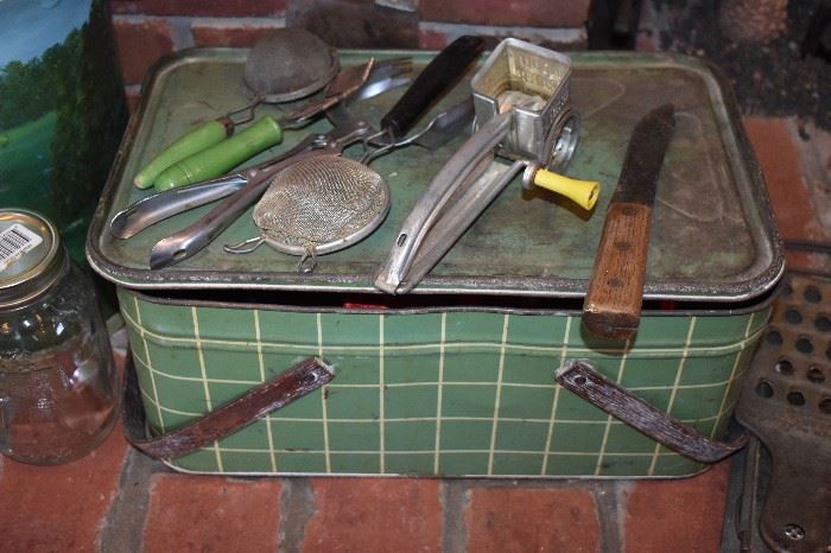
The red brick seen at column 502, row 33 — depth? 1.070 m.
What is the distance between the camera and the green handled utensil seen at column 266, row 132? 0.932 m.
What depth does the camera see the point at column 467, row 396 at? 0.923 m.
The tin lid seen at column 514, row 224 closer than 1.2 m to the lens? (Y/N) Y.
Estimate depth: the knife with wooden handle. 0.862 m.
